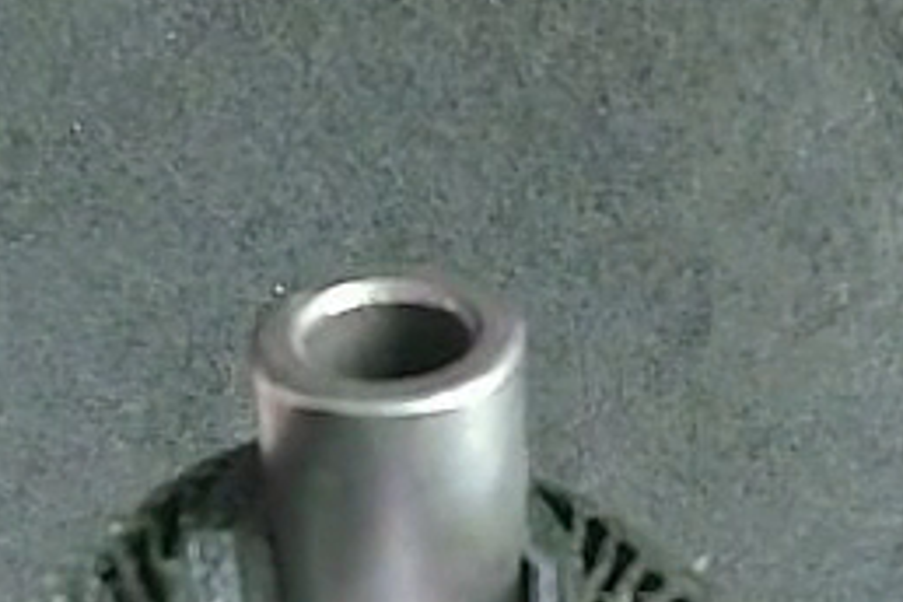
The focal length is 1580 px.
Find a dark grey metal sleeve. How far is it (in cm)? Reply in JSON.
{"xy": [393, 404], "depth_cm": 11.1}
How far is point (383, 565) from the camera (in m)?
0.12
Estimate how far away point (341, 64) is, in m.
0.27
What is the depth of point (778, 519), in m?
0.32
